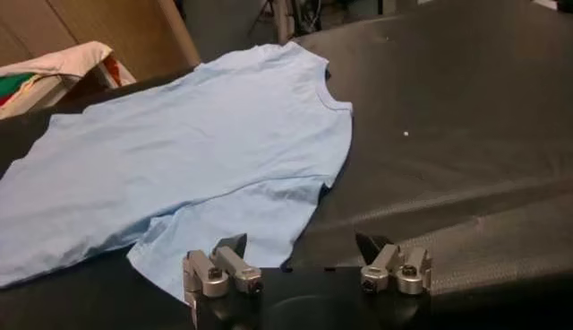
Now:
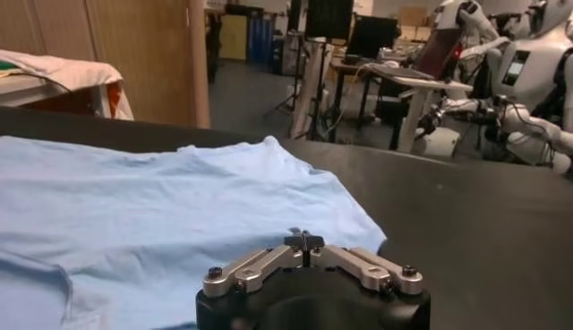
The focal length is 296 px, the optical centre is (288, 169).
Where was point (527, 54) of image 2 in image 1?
out of view
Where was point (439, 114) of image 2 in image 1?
out of view
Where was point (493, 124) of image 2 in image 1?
out of view
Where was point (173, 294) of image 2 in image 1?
[228, 154]
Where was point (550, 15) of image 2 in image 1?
out of view
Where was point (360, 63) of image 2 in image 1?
out of view
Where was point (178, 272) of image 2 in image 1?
[227, 145]
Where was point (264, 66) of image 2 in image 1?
out of view
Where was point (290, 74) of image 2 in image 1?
out of view
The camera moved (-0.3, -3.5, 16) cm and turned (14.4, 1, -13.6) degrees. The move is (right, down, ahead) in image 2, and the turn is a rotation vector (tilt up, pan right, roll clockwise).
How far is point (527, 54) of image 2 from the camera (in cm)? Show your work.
Same point in image 1: out of view, so can't triangulate
Depth by eye ≈ 138.3 cm
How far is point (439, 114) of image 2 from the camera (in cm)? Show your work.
Same point in image 1: out of view, so can't triangulate
Depth by eye ≈ 173.2 cm
